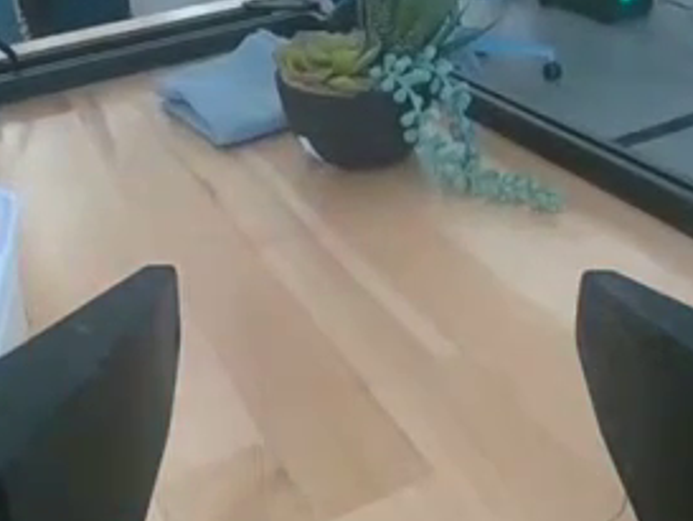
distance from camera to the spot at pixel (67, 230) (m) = 0.480
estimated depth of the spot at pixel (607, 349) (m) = 0.100
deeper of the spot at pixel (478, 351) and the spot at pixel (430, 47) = spot at pixel (430, 47)
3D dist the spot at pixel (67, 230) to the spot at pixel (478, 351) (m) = 0.257
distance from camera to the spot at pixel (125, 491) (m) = 0.086
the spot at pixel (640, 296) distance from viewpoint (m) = 0.096
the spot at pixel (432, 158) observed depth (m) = 0.503
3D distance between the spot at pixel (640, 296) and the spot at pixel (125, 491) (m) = 0.061
